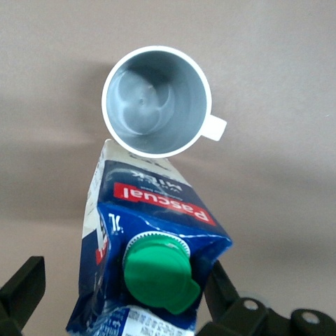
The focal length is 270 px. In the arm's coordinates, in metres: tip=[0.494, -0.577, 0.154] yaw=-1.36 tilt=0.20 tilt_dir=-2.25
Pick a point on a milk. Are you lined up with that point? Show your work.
Milk: at (154, 238)
Where the gripper would land: (125, 273)
Gap right in the image ≈ 0.012 m
Gap up in the image ≈ 0.042 m
Image right, in the arm's axes = (cos(yaw), sin(yaw)) = (cos(-1.36), sin(-1.36)) = (0.209, -0.978)
Image up, in the arm's axes = (-sin(yaw), cos(yaw)) = (0.978, 0.209)
Move = gap right × image right + gap up × image up = 0.012 × (0.209, -0.978) + 0.042 × (0.978, 0.209) = (0.044, -0.003) m
Goal = tip + move = (0.494, -0.577) + (0.044, -0.003) = (0.538, -0.580) m
Distance to move = √(0.044² + (-0.003)²) = 0.044 m
Lined up (within 0.02 m)? 0.044 ≥ 0.02, so no
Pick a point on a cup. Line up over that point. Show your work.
Cup: at (157, 101)
Where the gripper would land: (125, 273)
Gap right in the image ≈ 0.049 m
Gap up in the image ≈ 0.101 m
Image right, in the arm's axes = (cos(yaw), sin(yaw)) = (cos(-1.36), sin(-1.36)) = (0.209, -0.978)
Image up, in the arm's axes = (-sin(yaw), cos(yaw)) = (0.978, 0.209)
Move = gap right × image right + gap up × image up = 0.049 × (0.209, -0.978) + 0.101 × (0.978, 0.209) = (0.109, -0.027) m
Goal = tip + move = (0.494, -0.577) + (0.109, -0.027) = (0.603, -0.604) m
Distance to move = √(0.109² + (-0.027)²) = 0.112 m
Lined up before moving (within 0.02 m)? 0.112 ≥ 0.02, so no
